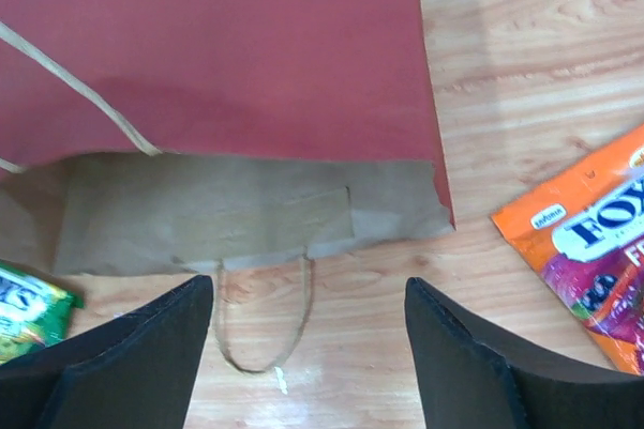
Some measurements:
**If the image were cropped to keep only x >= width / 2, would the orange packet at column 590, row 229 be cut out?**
no

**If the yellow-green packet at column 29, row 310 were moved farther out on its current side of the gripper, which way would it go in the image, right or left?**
left

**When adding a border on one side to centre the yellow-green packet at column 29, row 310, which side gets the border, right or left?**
left

